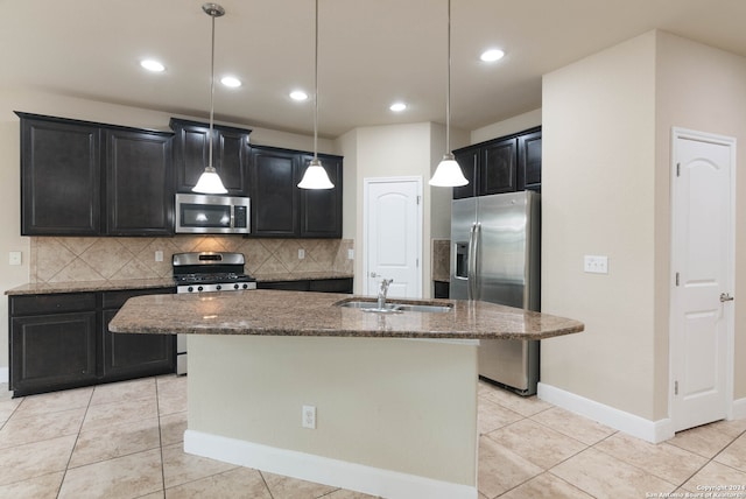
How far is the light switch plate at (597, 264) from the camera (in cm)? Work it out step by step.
Edges: (583, 264), (608, 264)
True size ≈ 18.5 cm
Size in the image = 608 - 583 = 25 px
Focal length ≈ 400 px
Distance from the camera = focal length * true size / size in the image = 400 * 18.5 / 25 = 296.0 cm
